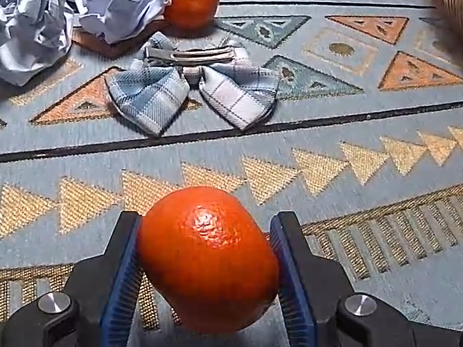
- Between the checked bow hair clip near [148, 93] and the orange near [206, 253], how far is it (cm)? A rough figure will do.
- 12 centimeters
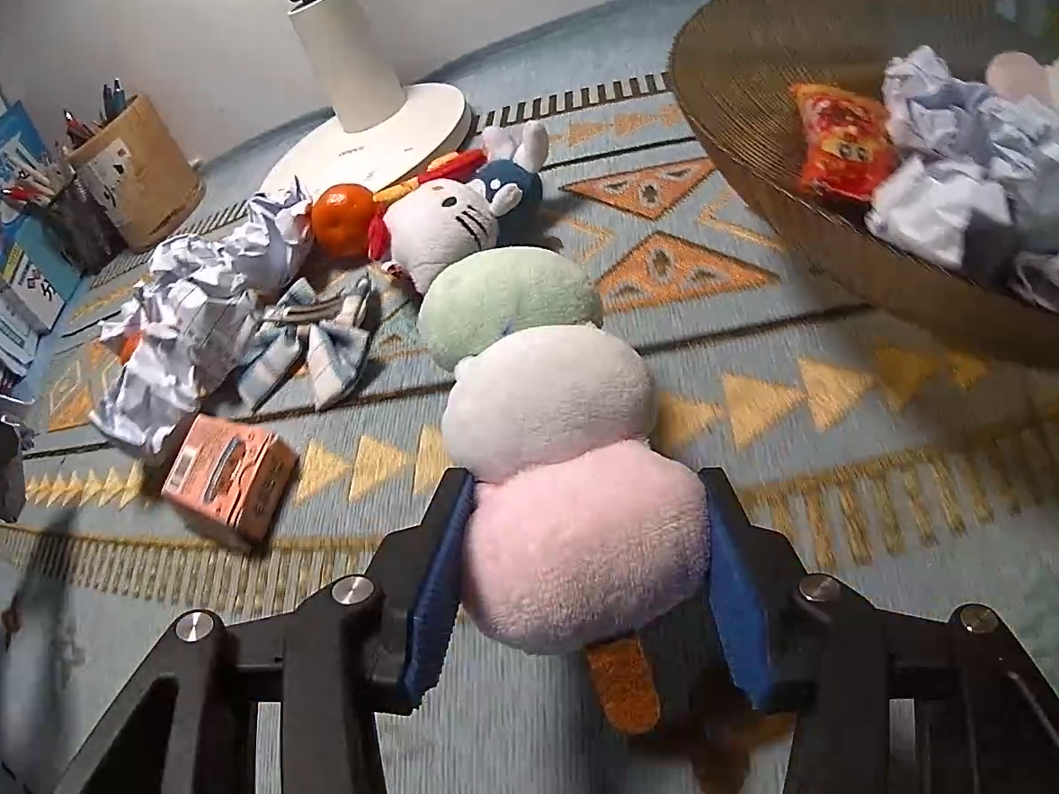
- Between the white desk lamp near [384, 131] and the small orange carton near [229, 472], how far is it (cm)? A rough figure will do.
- 24 centimeters
